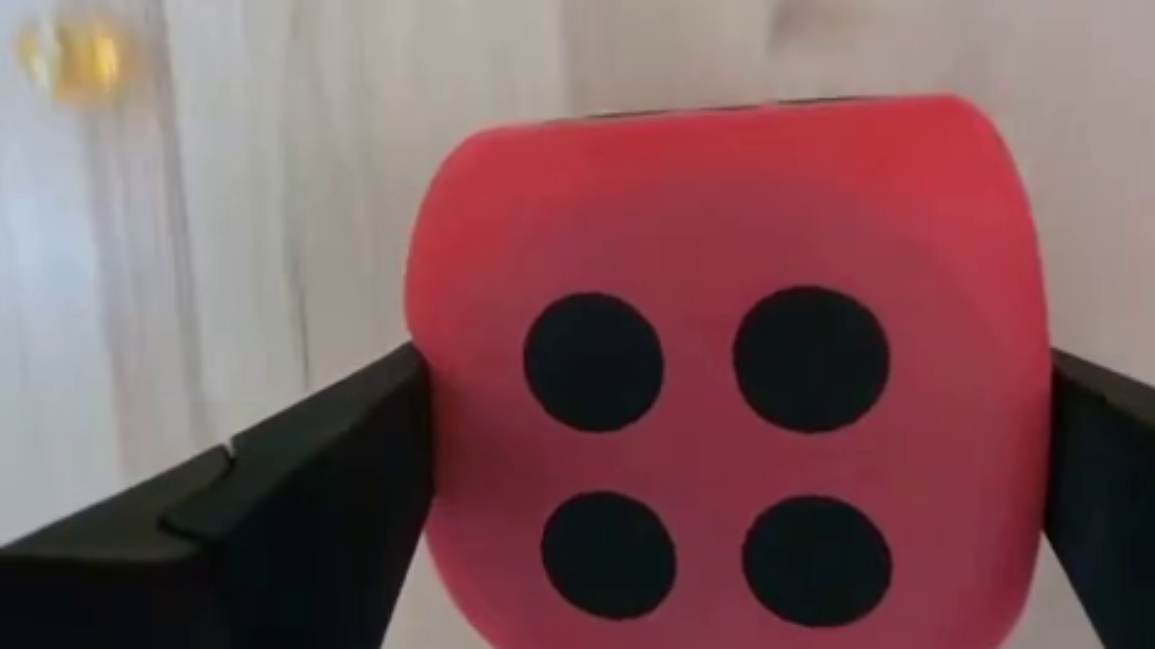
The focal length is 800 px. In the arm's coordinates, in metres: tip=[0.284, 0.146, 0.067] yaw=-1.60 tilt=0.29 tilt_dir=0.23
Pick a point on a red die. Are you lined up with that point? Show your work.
Red die: at (737, 417)
Where the gripper would land: (733, 376)
Offset right in the image ≈ 0.000 m
Offset up in the image ≈ -0.001 m
Image right, in the arm's axes = (cos(yaw), sin(yaw)) = (cos(-1.60), sin(-1.60)) = (-0.029, -1.000)
Image up, in the arm's axes = (-sin(yaw), cos(yaw)) = (1.000, -0.029)
Move = offset right × image right + offset up × image up = 0.000 × (-0.029, -1.000) + (-0.001) × (1.000, -0.029) = (-0.001, 0.000) m
New position = tip + move = (0.284, 0.146) + (-0.001, 0.000) = (0.283, 0.146) m
Length of the move = √((-0.001)² + 0.000²) = 0.001 m
Lined up (within 0.02 m)? 0.001 < 0.02, so yes
